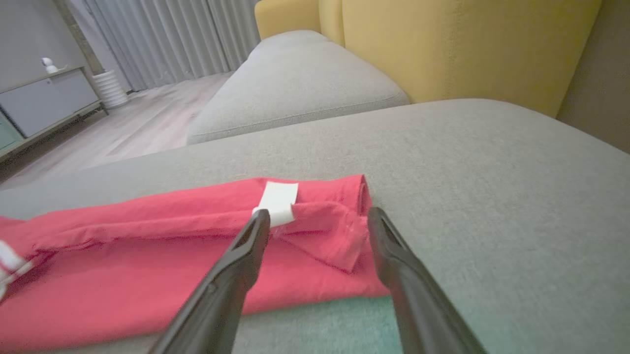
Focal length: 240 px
the white label seen at [277, 199] z-depth (m):
0.181
camera-to-point at [126, 249] distance (m):
0.187
camera depth of the point at [474, 322] (m):
0.127
